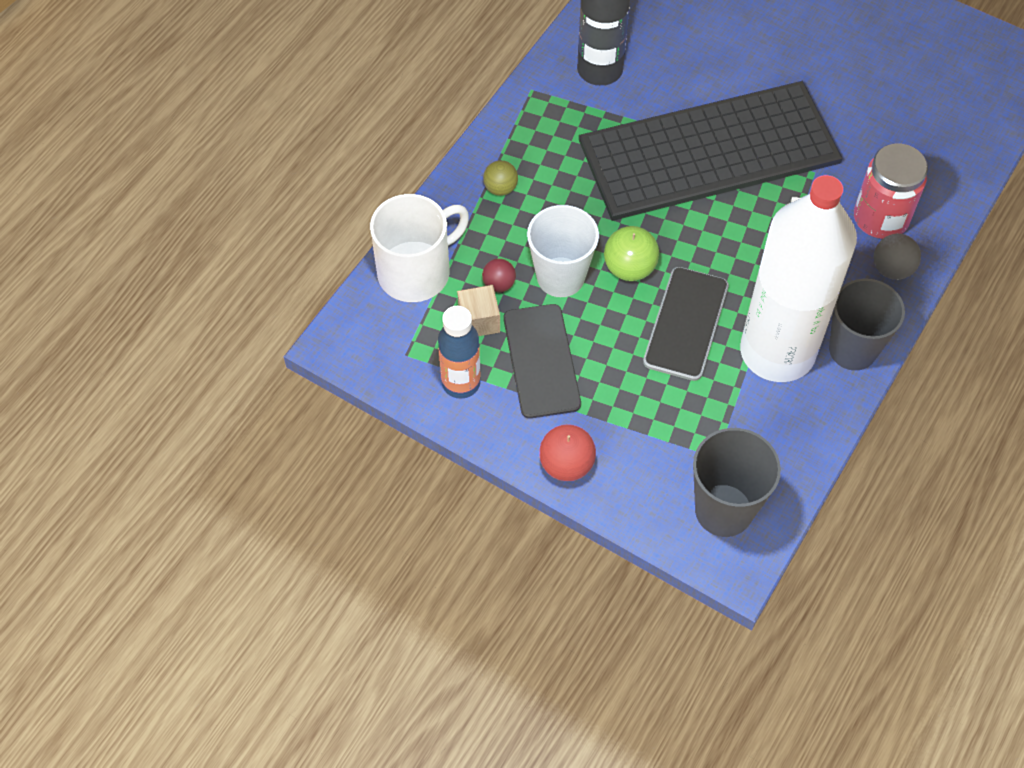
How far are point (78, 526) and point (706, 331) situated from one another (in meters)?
1.236

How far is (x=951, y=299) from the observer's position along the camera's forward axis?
2692 mm

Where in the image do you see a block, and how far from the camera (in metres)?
[481,309], 1.713 metres

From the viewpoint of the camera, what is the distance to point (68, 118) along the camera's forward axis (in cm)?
289.5

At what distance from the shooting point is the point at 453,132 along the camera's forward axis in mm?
2877

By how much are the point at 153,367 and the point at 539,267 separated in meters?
1.125

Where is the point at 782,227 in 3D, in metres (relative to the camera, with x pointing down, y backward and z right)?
(-0.158, -1.515, 0.274)

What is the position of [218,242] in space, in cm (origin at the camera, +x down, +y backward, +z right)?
(-26.0, -275.4, -54.0)

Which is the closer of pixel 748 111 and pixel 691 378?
pixel 691 378

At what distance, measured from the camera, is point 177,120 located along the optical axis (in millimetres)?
2892

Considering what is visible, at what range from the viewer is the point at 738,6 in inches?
78.41

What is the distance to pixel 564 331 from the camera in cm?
173.7

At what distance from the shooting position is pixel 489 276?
1.745 m

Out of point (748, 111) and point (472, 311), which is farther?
point (748, 111)

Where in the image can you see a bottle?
(798, 283)

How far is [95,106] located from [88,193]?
0.208 metres

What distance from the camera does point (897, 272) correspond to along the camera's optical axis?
1747 millimetres

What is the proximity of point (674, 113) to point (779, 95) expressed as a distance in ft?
0.448

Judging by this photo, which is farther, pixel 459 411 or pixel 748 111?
pixel 748 111
